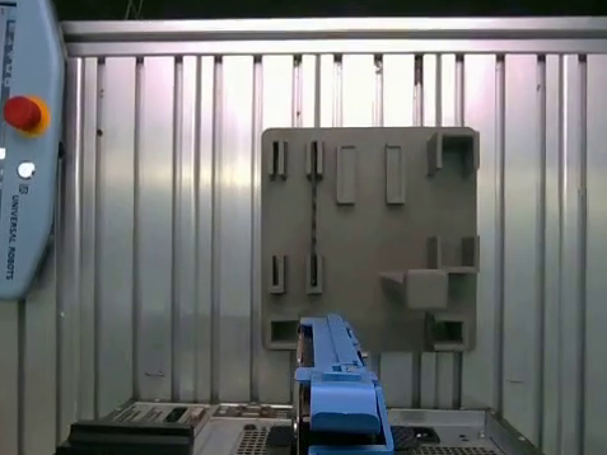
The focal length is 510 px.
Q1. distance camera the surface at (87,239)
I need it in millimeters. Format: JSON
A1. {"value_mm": 508}

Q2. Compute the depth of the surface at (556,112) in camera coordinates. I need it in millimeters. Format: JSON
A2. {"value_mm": 496}

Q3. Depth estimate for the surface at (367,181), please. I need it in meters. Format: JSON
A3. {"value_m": 0.489}

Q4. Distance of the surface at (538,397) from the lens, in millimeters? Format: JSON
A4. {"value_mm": 478}

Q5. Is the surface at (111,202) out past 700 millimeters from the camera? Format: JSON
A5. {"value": false}

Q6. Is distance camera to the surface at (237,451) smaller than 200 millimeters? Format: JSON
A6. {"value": false}

